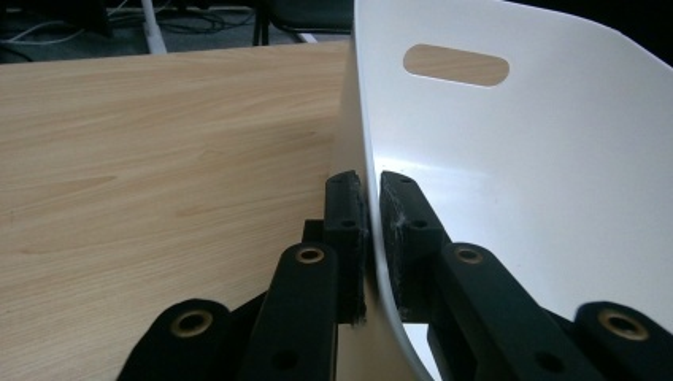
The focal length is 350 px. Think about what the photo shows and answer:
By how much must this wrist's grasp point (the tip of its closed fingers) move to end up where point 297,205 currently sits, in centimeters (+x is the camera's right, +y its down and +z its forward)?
(-4.1, 0.4, 16.1)

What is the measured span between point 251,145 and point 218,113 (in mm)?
59

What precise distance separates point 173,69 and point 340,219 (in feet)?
1.256

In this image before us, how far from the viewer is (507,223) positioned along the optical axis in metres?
0.274

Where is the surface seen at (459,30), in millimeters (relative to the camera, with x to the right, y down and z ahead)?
(86, -112, 241)

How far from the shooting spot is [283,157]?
311 mm

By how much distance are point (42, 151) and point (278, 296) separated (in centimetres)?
31.2

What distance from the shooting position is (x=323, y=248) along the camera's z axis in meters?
0.075

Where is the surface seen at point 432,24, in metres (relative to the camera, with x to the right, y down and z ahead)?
(0.066, -0.115, 0.237)

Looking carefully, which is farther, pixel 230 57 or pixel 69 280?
pixel 230 57

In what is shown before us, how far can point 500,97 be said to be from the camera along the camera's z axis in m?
0.269

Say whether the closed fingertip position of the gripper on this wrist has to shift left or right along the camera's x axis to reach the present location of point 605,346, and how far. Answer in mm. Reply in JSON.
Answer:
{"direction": "right", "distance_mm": 32}

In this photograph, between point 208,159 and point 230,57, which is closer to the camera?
point 208,159

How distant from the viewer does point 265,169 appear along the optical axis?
0.978 ft

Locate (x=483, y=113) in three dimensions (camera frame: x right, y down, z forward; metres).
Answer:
(0.118, -0.062, 0.277)

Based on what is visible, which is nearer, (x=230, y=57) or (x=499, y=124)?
(x=499, y=124)

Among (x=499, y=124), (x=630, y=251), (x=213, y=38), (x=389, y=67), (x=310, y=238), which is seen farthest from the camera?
(x=213, y=38)

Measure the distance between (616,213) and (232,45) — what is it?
1.826 metres

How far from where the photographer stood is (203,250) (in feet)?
0.769

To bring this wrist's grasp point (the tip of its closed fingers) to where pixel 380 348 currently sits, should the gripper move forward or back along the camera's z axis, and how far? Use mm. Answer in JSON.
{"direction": "back", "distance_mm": 39}

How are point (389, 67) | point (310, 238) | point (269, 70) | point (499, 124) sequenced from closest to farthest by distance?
point (310, 238), point (389, 67), point (499, 124), point (269, 70)

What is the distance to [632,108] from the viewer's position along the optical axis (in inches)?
8.30

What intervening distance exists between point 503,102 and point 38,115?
395mm

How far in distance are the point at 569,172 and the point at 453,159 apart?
8.6cm

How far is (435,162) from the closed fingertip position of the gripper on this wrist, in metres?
0.205

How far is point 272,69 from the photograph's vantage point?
1.379 feet

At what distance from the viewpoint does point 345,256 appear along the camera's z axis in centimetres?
7.9
